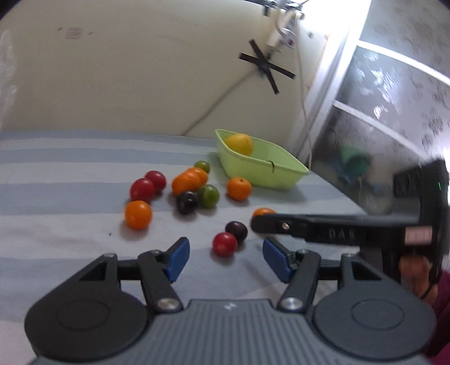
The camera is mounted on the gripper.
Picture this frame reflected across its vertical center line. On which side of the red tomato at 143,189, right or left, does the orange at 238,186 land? Left
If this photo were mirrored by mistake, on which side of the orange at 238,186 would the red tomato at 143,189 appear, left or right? Right
